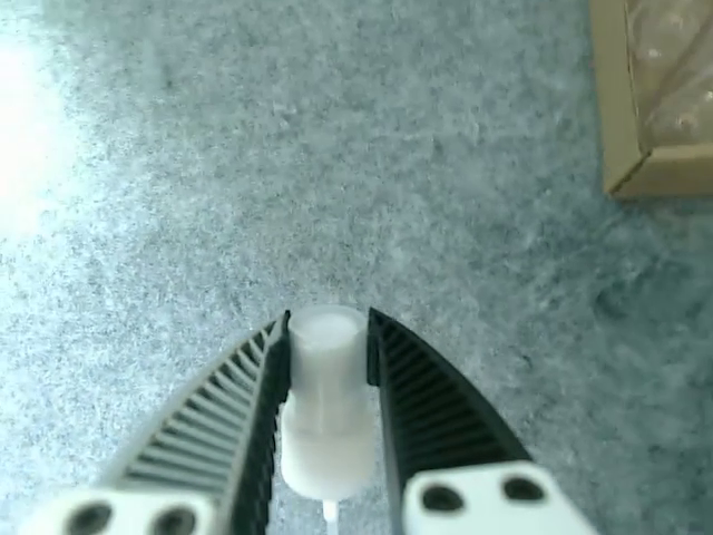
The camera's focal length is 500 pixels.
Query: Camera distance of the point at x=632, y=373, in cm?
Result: I'd estimate 21.6 centimeters.
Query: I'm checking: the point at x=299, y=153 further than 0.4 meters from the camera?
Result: No.
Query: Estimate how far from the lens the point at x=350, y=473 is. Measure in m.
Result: The point at x=350, y=473 sits about 0.139 meters away.
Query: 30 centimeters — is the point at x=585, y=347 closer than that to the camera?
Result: Yes.
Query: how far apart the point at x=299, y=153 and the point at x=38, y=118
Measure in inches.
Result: I get 7.4 inches.
